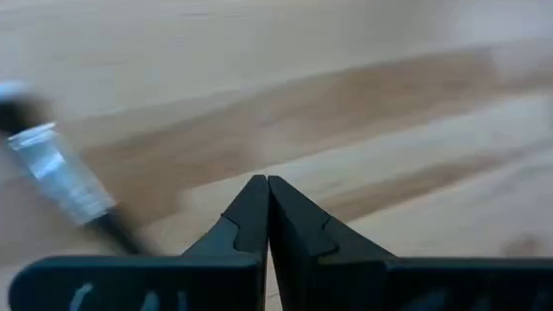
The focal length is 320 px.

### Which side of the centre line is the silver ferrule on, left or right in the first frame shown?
left

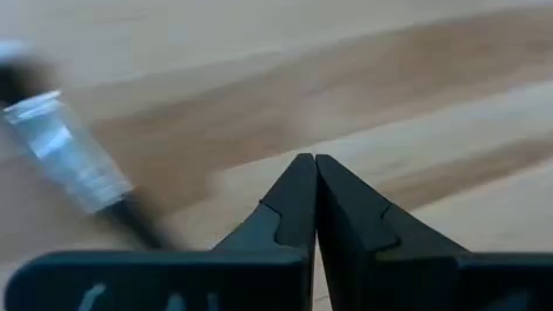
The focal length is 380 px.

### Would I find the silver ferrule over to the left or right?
left

